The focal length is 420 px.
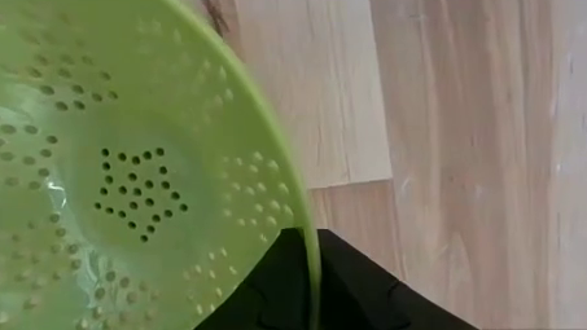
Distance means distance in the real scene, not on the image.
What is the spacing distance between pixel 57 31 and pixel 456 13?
119 millimetres

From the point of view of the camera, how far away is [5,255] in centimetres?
13.1

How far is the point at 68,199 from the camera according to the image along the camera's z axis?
0.140 metres

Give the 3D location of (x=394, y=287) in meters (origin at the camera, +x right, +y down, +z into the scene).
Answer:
(0.017, 0.021, 0.073)

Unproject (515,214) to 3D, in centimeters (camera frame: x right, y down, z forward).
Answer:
(7.9, 1.8, 15.3)

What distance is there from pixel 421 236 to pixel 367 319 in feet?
0.340

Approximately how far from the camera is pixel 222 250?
0.436ft

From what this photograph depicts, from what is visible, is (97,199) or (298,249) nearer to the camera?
(298,249)

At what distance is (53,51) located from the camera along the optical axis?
0.115 metres

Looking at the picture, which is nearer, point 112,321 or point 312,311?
point 312,311

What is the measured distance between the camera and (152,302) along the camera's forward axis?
138 millimetres

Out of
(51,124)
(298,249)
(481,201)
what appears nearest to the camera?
(298,249)

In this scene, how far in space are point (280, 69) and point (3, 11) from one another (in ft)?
0.270

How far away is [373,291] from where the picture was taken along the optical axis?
2.78 inches

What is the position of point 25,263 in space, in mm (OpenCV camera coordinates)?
(-89, 33, 134)

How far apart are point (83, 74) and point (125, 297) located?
0.244ft

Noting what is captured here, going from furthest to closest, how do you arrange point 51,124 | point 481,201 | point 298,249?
point 481,201
point 51,124
point 298,249

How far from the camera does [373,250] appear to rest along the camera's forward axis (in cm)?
16.3

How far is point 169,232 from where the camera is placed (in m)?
0.140

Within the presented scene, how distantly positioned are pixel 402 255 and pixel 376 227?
0.051 ft

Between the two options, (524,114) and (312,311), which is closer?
(312,311)

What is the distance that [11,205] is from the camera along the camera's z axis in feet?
0.435

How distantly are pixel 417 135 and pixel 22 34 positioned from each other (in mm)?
126
